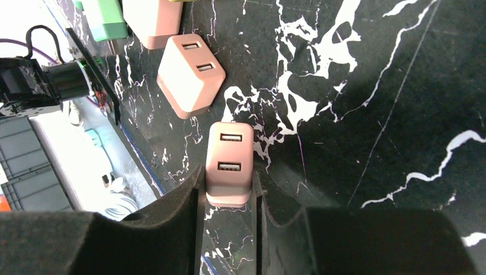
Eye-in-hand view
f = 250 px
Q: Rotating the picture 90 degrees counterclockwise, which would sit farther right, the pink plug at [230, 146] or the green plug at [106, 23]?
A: the pink plug
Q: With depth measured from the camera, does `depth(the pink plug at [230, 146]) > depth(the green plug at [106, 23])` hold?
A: no
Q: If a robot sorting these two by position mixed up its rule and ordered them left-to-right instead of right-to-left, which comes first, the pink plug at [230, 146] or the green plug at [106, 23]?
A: the green plug
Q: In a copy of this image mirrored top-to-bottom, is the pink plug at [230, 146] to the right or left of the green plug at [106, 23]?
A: right
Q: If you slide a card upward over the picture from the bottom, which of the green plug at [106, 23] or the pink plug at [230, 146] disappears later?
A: the green plug
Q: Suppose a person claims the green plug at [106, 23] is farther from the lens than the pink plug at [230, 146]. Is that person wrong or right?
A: right
